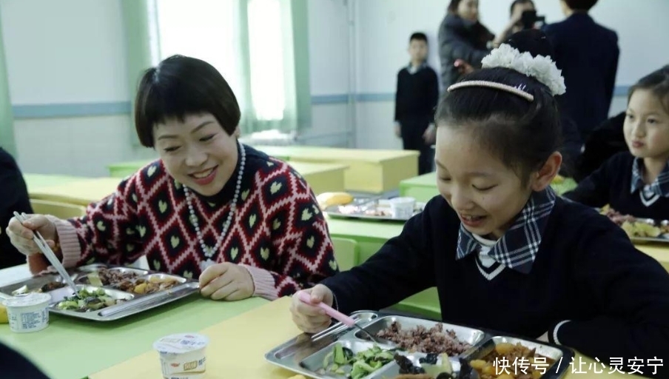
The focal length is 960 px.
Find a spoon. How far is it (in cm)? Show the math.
Location: (334, 314)
Edge pixels: (297, 292), (380, 343)
Apparent span = √((380 - 297)² + (343 - 292)²) = 97 px
Actual span ≈ 13.6 cm
Depth = focal length × actual span / apparent span = 960 × 13.6 / 97 = 134.6 cm
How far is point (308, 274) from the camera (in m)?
1.628
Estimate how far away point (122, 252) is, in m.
1.846
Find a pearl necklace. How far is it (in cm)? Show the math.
Location: (229, 218)
Edge pixels: (203, 269), (243, 146)
Apparent span = √((243 - 203)² + (269 - 146)²) = 129 px
Actual span ≈ 23.1 cm
Depth = focal length × actual span / apparent span = 960 × 23.1 / 129 = 171.9 cm
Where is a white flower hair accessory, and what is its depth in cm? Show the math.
Location: (527, 66)
Edge pixels: (491, 52), (564, 81)
Apparent span = √((564 - 491)² + (81 - 52)²) = 79 px
Actual span ≈ 11.3 cm
Depth = focal length × actual span / apparent span = 960 × 11.3 / 79 = 137.3 cm
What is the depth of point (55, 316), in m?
1.479
